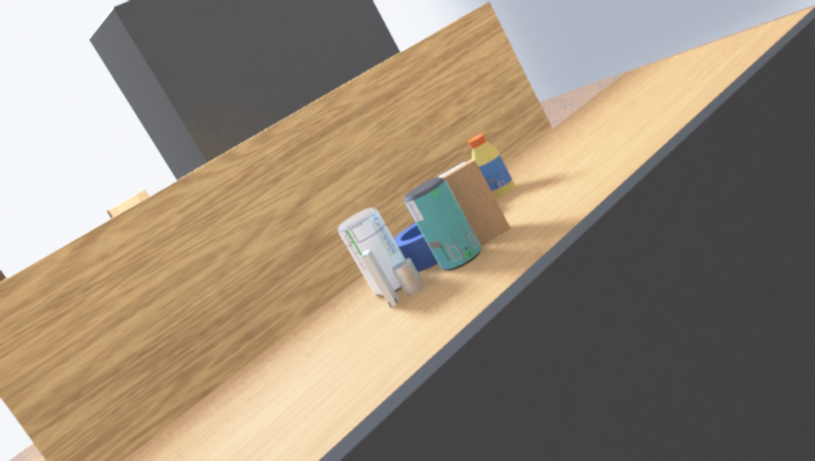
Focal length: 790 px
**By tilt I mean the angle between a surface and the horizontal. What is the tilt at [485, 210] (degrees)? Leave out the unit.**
90

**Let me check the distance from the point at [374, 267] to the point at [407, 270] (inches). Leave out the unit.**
1.9

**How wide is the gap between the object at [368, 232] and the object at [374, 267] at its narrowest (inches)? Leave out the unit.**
1.3

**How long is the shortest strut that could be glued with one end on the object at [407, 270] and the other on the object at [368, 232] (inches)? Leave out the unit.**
1.1

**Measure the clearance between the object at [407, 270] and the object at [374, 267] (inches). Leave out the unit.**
0.4

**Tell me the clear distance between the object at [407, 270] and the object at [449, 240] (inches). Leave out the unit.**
1.3

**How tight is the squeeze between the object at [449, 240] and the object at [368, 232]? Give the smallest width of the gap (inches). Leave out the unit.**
2.1

